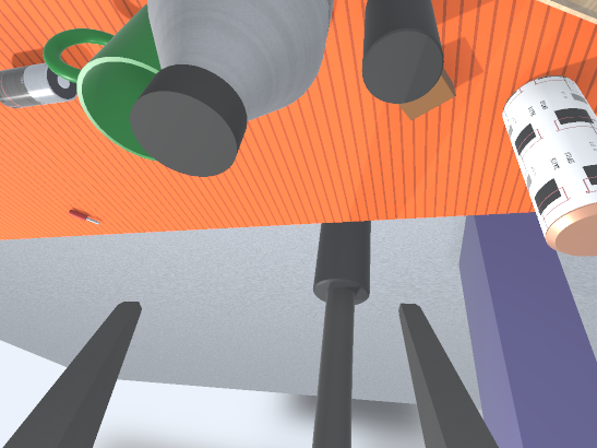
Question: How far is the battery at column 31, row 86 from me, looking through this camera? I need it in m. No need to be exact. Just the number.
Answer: 0.30

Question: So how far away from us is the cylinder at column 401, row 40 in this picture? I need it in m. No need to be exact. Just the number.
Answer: 0.18

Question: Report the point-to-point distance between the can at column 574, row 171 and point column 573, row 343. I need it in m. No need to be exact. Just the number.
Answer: 0.96

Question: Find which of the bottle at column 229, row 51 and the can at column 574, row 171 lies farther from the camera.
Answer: can

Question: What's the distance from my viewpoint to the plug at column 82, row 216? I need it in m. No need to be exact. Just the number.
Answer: 0.51

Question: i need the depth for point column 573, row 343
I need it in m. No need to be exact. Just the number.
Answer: 0.91

